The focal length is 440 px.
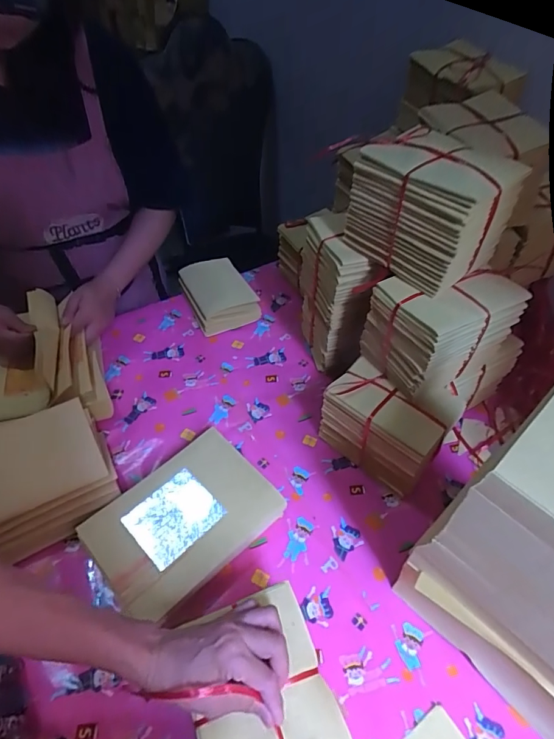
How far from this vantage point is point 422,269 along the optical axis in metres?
0.532

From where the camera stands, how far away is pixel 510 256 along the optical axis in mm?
653

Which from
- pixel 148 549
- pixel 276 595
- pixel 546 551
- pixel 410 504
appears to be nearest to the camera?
pixel 546 551

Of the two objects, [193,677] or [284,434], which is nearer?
[193,677]

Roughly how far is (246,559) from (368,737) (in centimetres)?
23.2

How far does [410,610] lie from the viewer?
0.551m

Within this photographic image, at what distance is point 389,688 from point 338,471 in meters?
0.271

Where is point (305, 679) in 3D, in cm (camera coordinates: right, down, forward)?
(2.7, 28.8, 40.6)

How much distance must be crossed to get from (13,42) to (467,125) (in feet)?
2.125

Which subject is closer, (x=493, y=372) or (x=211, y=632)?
(x=211, y=632)

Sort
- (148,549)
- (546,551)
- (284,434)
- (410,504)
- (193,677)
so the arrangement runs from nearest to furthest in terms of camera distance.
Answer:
(546,551), (193,677), (148,549), (410,504), (284,434)

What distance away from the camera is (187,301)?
0.890 m

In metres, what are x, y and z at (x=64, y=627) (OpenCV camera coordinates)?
(-0.175, 0.213, 0.360)

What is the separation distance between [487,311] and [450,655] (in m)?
0.413

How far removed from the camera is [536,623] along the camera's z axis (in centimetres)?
35.6

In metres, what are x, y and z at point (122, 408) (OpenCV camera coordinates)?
(-0.261, 0.066, 0.737)

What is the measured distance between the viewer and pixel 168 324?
2.873 feet

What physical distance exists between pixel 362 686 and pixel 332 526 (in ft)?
0.604

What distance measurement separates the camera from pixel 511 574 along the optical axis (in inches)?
13.52

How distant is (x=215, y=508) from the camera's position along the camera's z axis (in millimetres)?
588

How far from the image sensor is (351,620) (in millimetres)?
545

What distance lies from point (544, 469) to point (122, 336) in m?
0.738

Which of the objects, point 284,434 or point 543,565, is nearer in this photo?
point 543,565
